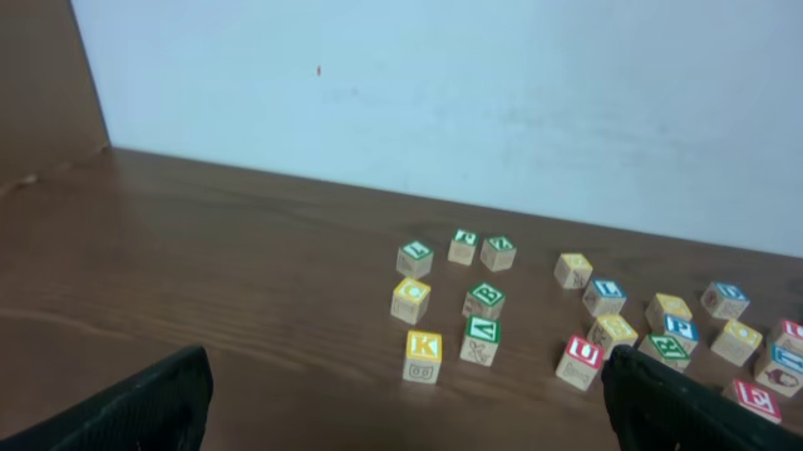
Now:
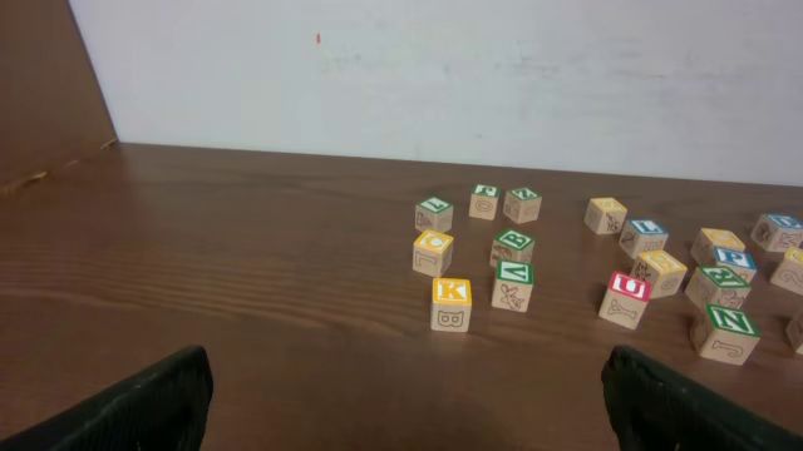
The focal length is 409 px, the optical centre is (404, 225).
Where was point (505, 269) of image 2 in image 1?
[474, 326]
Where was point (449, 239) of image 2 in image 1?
[427, 290]
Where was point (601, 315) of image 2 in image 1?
[558, 374]
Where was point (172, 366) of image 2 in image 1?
on the gripper
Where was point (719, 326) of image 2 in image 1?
hidden
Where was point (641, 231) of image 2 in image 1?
[603, 293]
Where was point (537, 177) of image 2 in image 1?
[516, 220]
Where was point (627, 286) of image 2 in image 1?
[583, 351]
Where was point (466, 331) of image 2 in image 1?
[434, 383]
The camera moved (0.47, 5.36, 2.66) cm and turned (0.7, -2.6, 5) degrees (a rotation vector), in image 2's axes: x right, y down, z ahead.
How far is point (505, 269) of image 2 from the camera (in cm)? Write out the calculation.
Same point in image 1: (474, 326)
Lens distortion: small
Corrected for the turn = (474, 326) rotated by (-0.7, 2.6, -5) degrees = (502, 325)
Disparity in y = 325 − 269 = 56 px
Pixels from centre = 325 − 225 = 100 px
Depth = (focal length × move down − pixels from centre × move ahead) ÷ disparity = (409 × 5.36 − 100 × 2.66) ÷ 56 = (2192.24 − 266) ÷ 56 = 1926.24 ÷ 56 = 34.4 cm
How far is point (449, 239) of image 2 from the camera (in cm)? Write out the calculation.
Same point in image 1: (427, 290)
Lens distortion: small
Corrected for the turn = (427, 290) rotated by (-0.7, 2.6, -5) degrees = (452, 292)
Disparity in y = 292 − 239 = 53 px
Pixels from centre = 292 − 225 = 67 px
Depth = (focal length × move down − pixels from centre × move ahead) ÷ disparity = (409 × 5.36 − 67 × 2.66) ÷ 53 = (2192.24 − 178.22) ÷ 53 = 2014.02 ÷ 53 = 38.0 cm
